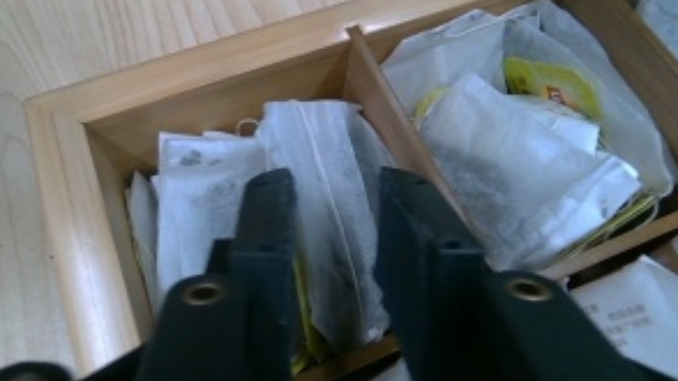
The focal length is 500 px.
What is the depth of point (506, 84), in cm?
14.2
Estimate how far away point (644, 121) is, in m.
0.114
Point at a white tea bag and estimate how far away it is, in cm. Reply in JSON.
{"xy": [538, 190], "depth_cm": 11.1}
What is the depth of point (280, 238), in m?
0.075
